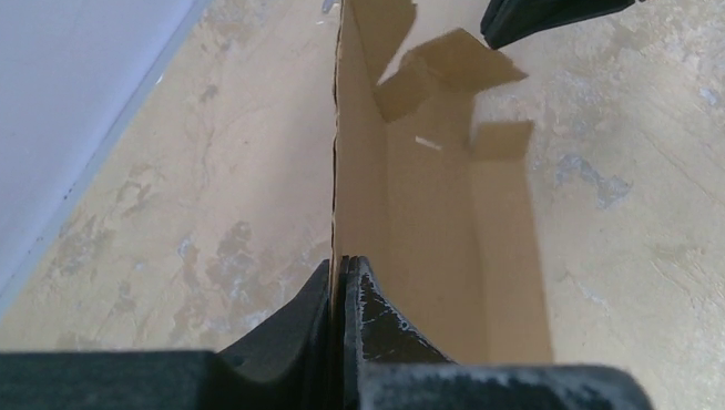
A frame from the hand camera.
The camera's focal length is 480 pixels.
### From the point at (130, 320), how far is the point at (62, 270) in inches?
About 3.9 inches apart.

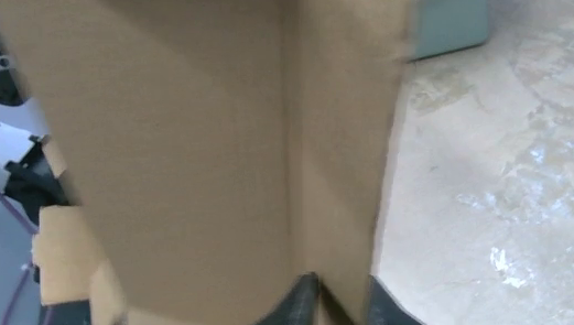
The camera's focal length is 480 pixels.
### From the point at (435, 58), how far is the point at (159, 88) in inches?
About 23.2 inches apart.

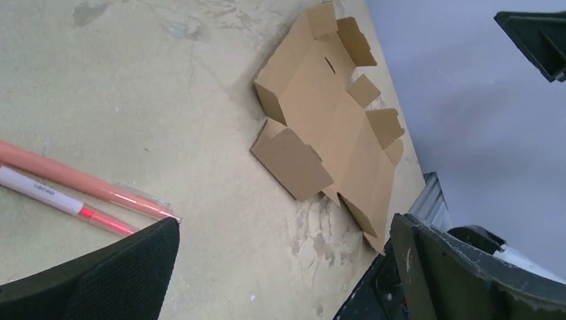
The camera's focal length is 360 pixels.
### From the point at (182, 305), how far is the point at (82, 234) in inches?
About 3.8 inches apart.

